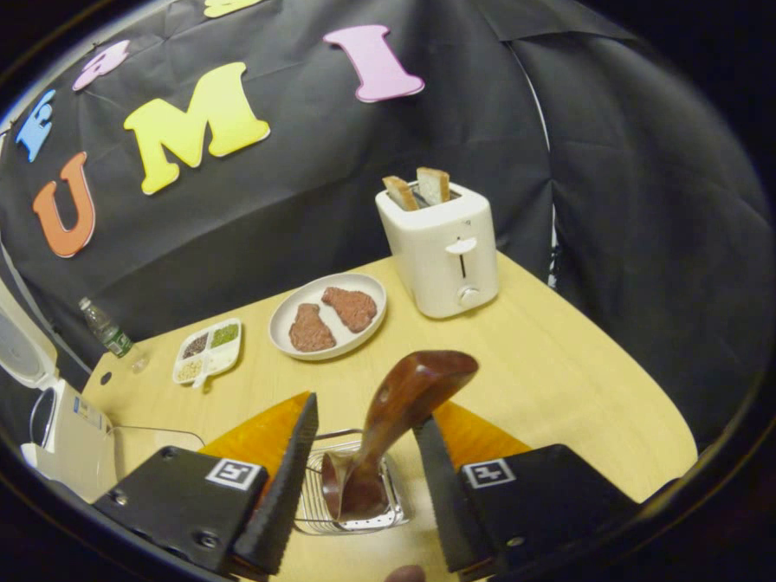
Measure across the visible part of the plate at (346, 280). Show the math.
True size ≈ 20.8 cm
Opposite edges: (271, 340), (386, 294)
Size in pixels = √((386 − 271)² + (340 − 294)²) = 124 px
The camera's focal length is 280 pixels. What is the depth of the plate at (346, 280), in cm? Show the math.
Depth = focal length × true size / size in pixels = 280 × 20.8 / 124 = 47.0 cm
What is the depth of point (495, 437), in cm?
8.6
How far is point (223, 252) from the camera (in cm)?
61.8
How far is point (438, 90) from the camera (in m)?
0.511
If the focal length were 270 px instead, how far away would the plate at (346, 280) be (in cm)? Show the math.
Depth = focal length × true size / size in pixels = 270 × 20.8 / 124 = 45.3 cm
